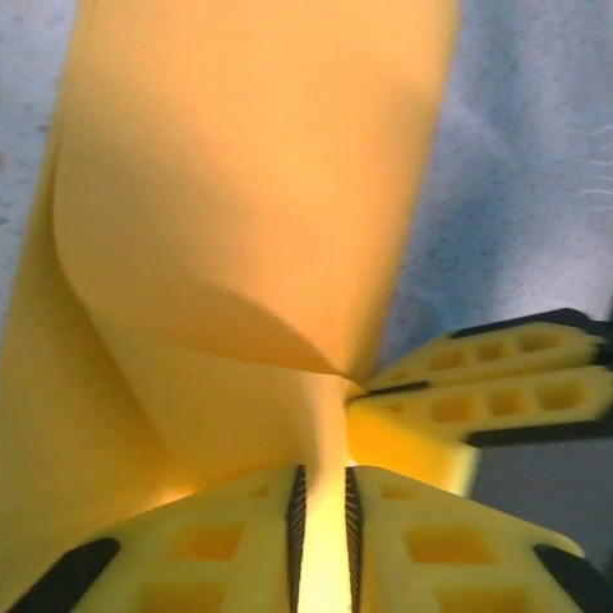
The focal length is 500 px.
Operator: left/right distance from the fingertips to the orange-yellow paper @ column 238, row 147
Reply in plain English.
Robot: Lining my fingers up with the orange-yellow paper takes a sideways move of 17 millimetres left.
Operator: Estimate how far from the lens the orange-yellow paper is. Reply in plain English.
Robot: The distance between the camera and the orange-yellow paper comes out to 93 millimetres.
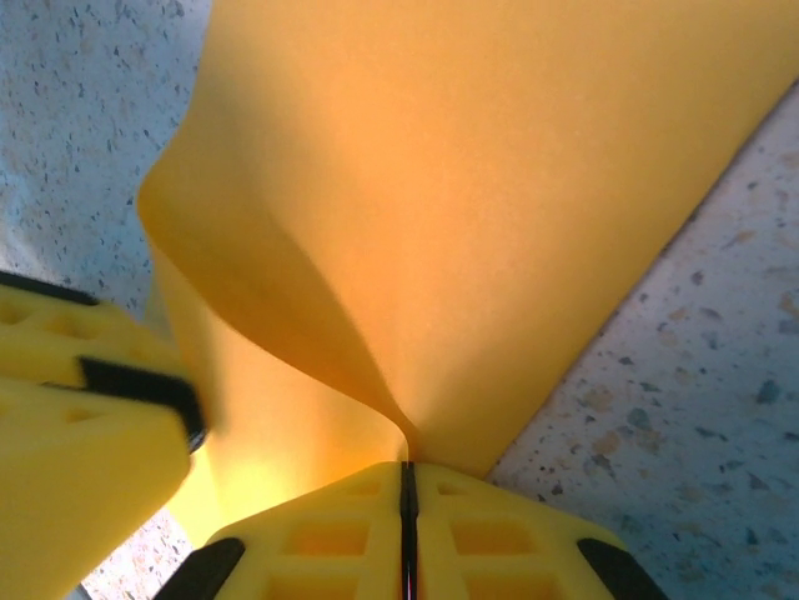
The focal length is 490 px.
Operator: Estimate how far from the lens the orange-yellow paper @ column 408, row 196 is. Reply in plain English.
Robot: The distance between the camera and the orange-yellow paper comes out to 81 millimetres.
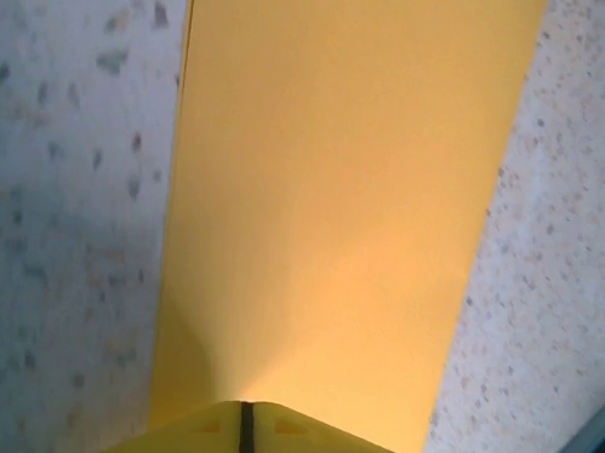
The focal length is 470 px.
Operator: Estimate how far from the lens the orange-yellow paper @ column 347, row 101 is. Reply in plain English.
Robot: The distance between the camera and the orange-yellow paper comes out to 94 millimetres.
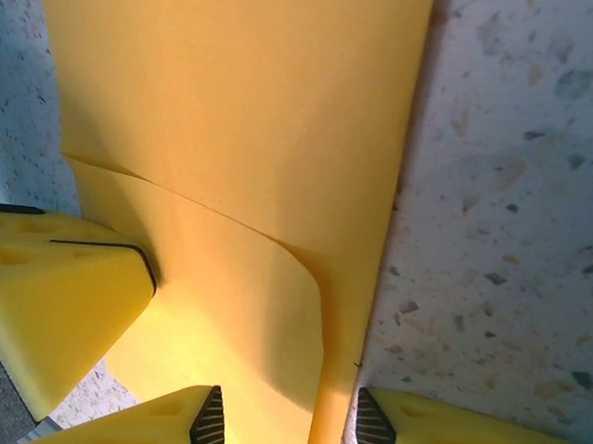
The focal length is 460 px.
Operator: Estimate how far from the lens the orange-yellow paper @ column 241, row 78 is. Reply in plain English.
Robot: The distance between the camera and the orange-yellow paper comes out to 81 millimetres.
